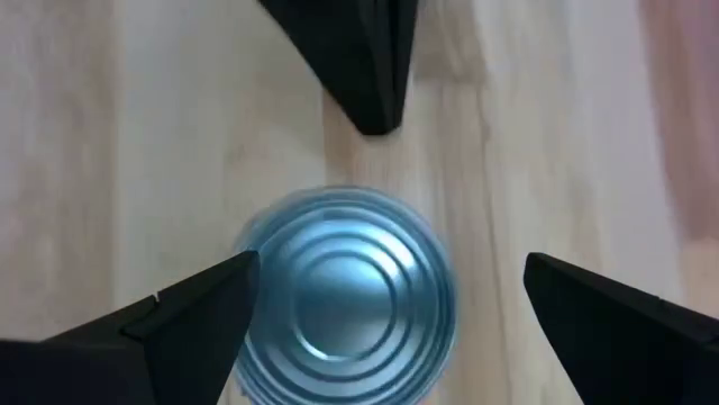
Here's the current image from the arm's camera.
Guess how far the ribbed silver lid near 343,297 is from the lens. Measure in cm. Number only. 12.8
Tell me the distance from the viewpoint to the point at 416,305. Measure in cm. Number only. 13.1
What's the distance to the point at 51,96 from the camera position in cm? Number only. 15.2
Work out how far the point at 604,17 is from the camera's viewpoint. Measure in cm. Number only. 19.6
Please determine whether the point at 548,169 is closer to the camera than the point at 19,332. No
From where the camera is, is the point at 445,287 the more distant one compared to the point at 580,196? No
How far are the point at 416,305 and the ribbed silver lid near 343,297 from each other in cm? Number only. 2.7
